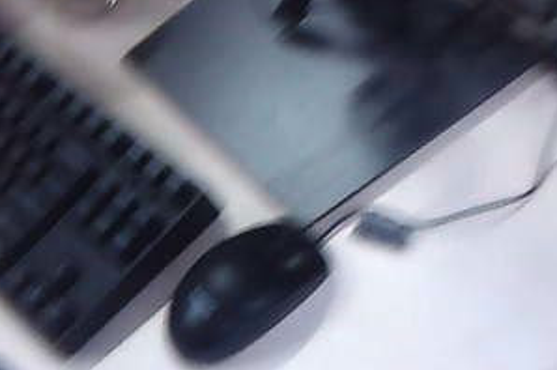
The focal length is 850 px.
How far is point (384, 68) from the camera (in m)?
0.62
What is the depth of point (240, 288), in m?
0.51
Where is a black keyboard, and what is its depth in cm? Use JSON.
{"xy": [57, 204], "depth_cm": 55.4}
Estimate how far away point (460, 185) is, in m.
0.57
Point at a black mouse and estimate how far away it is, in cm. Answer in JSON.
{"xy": [260, 273], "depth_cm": 51.6}
